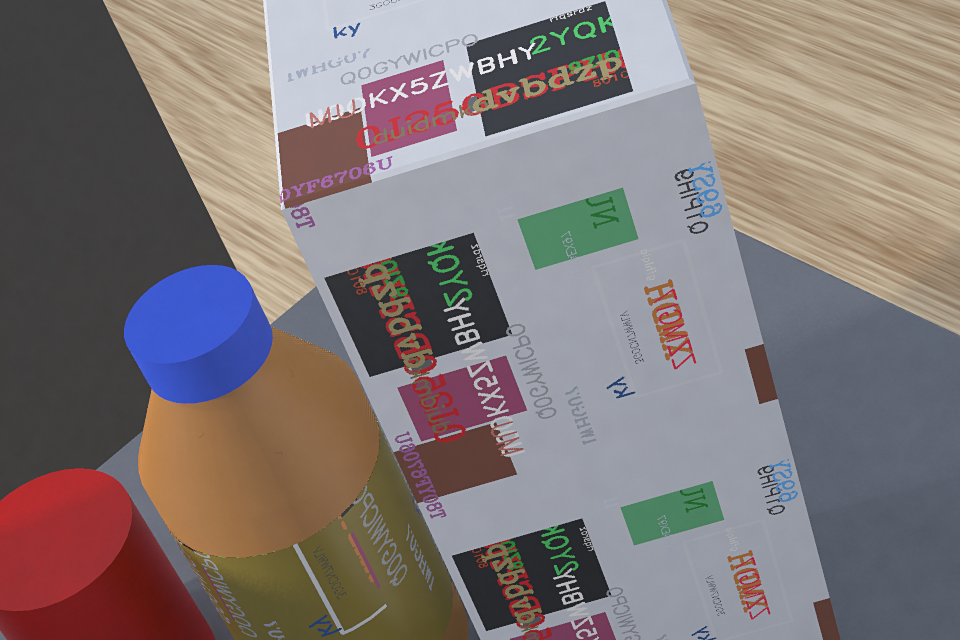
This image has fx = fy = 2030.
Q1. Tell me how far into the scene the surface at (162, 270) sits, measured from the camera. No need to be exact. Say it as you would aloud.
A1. One thousand ten millimetres

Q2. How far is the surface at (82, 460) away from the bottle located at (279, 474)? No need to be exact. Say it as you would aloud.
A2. Five hundred ninety-six millimetres

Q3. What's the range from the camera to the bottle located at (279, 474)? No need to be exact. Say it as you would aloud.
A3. Four hundred forty-nine millimetres

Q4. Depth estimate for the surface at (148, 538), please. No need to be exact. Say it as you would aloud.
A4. Five hundred twelve millimetres

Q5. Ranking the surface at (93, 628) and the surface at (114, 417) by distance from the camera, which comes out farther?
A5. The surface at (114, 417)

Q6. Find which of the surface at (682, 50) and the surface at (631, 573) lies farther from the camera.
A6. The surface at (631, 573)

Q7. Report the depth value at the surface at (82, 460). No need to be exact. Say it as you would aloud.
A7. One thousand twenty-three millimetres

